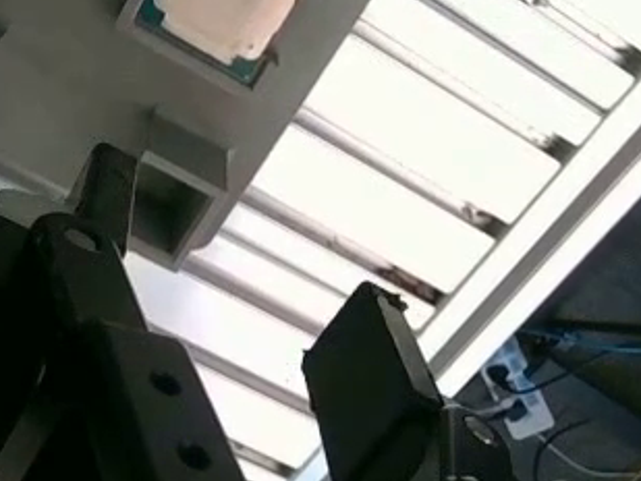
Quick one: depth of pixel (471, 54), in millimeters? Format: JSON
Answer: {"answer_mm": 323}
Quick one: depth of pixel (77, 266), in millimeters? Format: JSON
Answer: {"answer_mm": 102}
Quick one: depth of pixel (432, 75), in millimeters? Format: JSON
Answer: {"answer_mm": 325}
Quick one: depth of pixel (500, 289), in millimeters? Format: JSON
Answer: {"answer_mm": 373}
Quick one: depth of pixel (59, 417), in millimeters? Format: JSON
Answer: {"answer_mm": 87}
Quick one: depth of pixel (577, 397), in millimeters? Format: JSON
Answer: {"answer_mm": 1453}
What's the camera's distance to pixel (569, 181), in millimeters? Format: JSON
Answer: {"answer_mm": 350}
